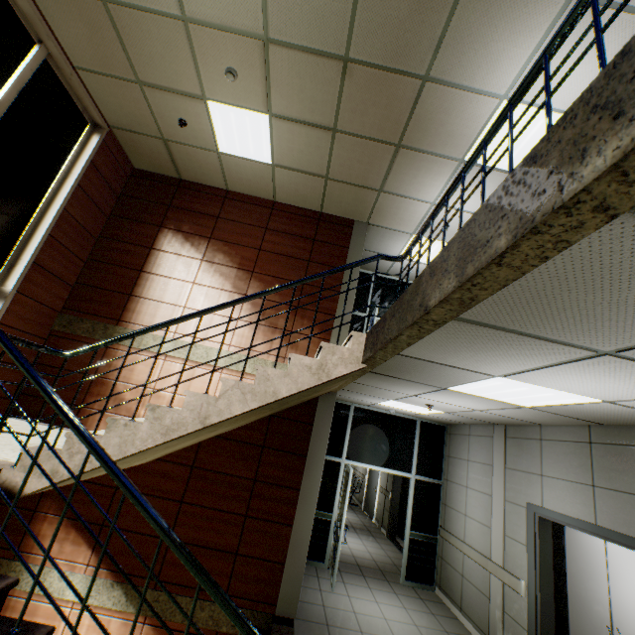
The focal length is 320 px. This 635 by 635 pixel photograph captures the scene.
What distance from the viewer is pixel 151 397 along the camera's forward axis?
5.27 meters

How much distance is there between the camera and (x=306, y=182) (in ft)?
19.6

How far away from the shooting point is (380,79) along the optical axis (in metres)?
4.02

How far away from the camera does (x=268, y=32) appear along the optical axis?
3.79 meters

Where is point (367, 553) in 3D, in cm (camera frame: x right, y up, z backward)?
(123, -578, -779)

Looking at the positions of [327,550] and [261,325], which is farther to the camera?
[327,550]

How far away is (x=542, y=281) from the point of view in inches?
51.3

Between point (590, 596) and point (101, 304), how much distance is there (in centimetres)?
866

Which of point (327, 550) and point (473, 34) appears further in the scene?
point (327, 550)

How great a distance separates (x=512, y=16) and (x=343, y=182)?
3.04 m

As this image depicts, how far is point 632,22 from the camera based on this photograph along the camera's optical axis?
3066 mm

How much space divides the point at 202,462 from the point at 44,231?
4.34 meters

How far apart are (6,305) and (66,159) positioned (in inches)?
99.4

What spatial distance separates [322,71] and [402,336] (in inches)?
153

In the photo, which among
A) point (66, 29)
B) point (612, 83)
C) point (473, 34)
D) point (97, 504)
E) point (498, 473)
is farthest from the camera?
point (498, 473)

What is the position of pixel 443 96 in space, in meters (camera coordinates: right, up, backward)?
(1.60, 2.82, -4.05)

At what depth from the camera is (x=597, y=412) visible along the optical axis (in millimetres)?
3240

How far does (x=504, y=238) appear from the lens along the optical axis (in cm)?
105

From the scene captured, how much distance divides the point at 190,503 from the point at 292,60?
637cm

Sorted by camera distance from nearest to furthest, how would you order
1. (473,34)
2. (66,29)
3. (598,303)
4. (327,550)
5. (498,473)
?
(598,303), (473,34), (66,29), (498,473), (327,550)

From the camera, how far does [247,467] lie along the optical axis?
5.07m

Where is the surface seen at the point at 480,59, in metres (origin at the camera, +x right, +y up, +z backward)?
(1.85, 2.93, -3.60)

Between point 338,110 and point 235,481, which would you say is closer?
point 338,110
